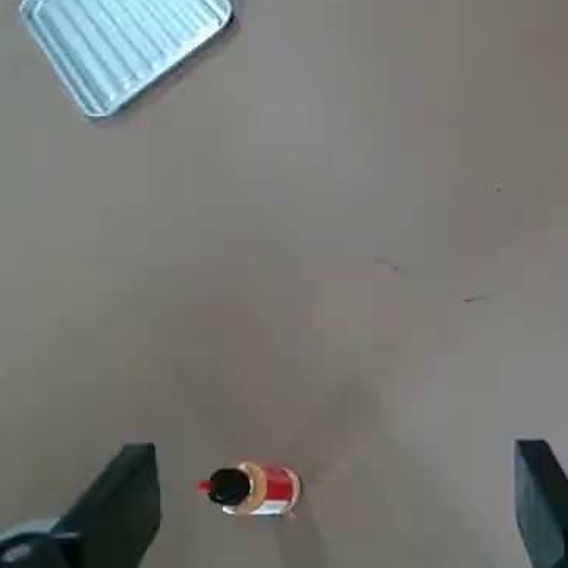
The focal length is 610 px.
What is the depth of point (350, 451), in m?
0.464
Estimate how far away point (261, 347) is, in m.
0.516
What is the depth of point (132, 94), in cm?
65.6
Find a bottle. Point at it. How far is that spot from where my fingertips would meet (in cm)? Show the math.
Where the fingertips would meet: pixel (342, 444), depth ≈ 15.6 cm
Bottle: pixel (254, 490), depth ≈ 38.8 cm
Forward = object depth - fingertip depth = 38.8 - 15.6 = 23.2 cm
Right of the fingertips ≈ -6.9 cm
Down from the fingertips ≈ 11.1 cm
Straight-line distance = sqrt(forward^2 + right^2 + down^2) = sqrt(23.2^2 + (-6.9)^2 + 11.1^2) = 26.6 cm
